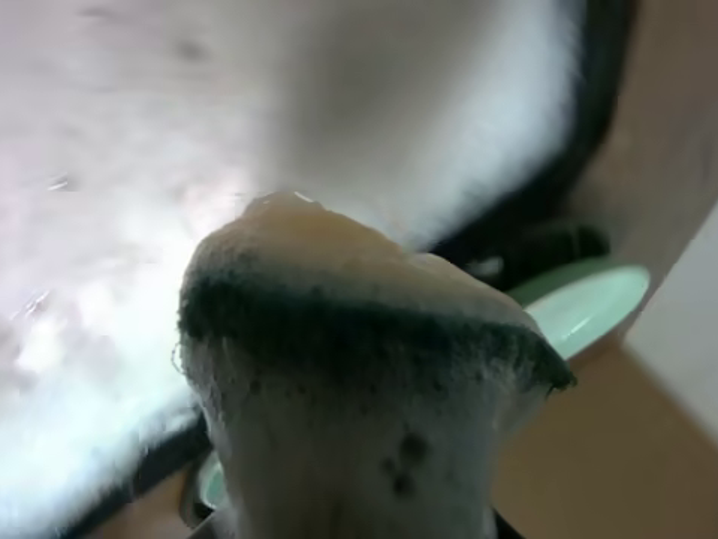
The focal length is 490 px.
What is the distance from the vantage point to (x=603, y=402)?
0.945m

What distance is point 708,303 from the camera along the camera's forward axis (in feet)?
2.183

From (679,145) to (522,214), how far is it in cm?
23.4

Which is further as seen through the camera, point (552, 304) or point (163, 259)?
point (552, 304)

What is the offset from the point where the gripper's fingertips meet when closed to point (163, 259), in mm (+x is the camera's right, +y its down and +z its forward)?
(-56, -37, 47)

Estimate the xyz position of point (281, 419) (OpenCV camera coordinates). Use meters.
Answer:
(-0.011, 0.021, 0.068)

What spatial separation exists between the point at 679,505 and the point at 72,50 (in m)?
1.078

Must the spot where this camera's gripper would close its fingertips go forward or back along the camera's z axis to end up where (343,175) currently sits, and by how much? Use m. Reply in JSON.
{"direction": "forward", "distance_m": 0.056}

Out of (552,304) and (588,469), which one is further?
(588,469)

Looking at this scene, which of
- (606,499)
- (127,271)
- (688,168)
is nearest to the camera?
(127,271)

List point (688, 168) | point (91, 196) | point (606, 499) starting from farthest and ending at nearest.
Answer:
point (606, 499) → point (688, 168) → point (91, 196)

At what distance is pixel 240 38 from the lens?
0.352 feet

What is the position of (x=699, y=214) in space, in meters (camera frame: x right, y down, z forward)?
(0.377, -0.060, 0.533)

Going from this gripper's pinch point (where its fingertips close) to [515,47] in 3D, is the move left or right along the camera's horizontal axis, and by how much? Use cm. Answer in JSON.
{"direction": "right", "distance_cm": 4.6}

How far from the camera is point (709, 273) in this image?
0.624 m

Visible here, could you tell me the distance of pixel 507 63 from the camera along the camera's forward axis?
142 mm

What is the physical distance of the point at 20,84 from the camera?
9.0 centimetres

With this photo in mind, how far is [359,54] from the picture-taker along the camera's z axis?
0.401ft

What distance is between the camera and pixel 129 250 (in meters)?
0.132

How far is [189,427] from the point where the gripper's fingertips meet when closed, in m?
0.115

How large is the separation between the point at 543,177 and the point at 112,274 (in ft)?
0.496

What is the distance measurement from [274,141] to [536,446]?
96.3cm

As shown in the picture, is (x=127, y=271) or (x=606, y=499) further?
(x=606, y=499)

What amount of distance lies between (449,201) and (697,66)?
0.203 metres

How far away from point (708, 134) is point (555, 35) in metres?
0.299

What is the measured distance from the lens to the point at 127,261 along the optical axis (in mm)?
134

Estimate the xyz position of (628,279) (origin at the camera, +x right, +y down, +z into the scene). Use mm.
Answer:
(204, 7, 366)
